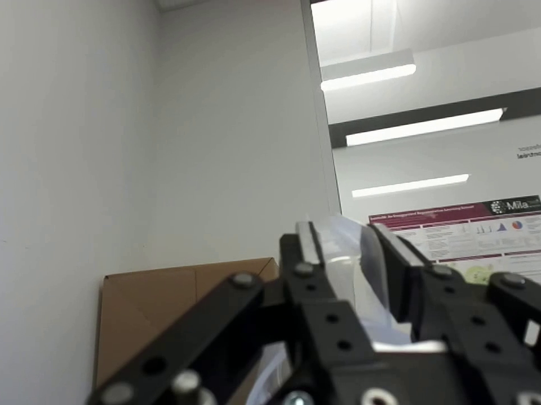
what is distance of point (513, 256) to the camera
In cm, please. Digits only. 196.4
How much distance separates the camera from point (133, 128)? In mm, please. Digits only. 1283
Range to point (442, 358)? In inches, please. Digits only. 3.7
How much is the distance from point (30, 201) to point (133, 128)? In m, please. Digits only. 0.531
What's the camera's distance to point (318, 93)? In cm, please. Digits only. 138.8
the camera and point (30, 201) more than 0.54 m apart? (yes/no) yes
